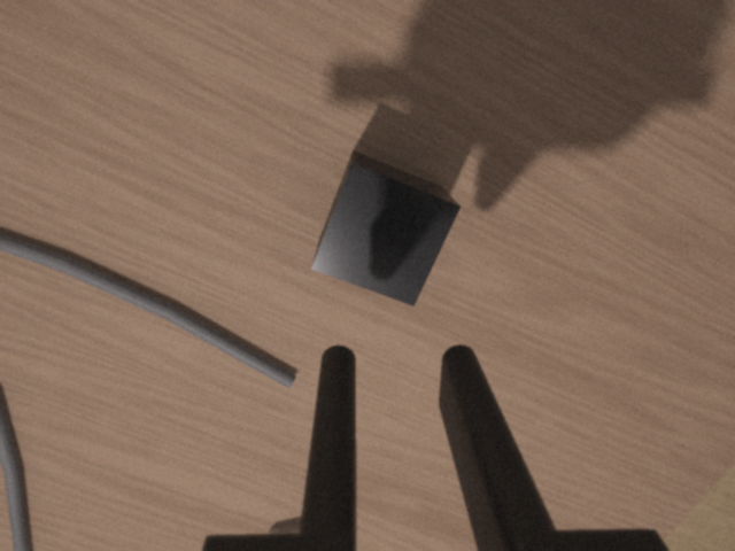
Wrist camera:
- To get the tool pointing straight at the block seen at (385, 229), which way do I go and by how much?
1: left 1 mm and down 25 mm
2: left 1 mm and up 25 mm
- 2
- To get the tool pointing straight at the spot at (385, 279), which way do I go and by how much?
- left 1 mm and up 8 mm
- To get the tool pointing straight at the spot at (83, 187), which way do I go and by how much?
1: left 108 mm and down 31 mm
2: right 108 mm and up 31 mm
3: left 108 mm and up 31 mm
4: right 108 mm and down 31 mm
- 3
- What is the projected distance from the fingertips to the block seen at (385, 229) along the approach direction?
1: 43 mm
2: 24 mm
3: 75 mm
- 1
- Is the spot at (66, 296) within a radius of 300 mm around the gripper fingertips?
1: No
2: Yes
- 2
- Distance the end effector must still advance to draw even with the spot at (83, 187)?
1: 146 mm
2: 274 mm
3: 42 mm
4: 78 mm
- 4
- How far must you still advance to be level with the spot at (385, 279)?
1: 92 mm
2: 197 mm
3: 43 mm
4: 424 mm
- 3
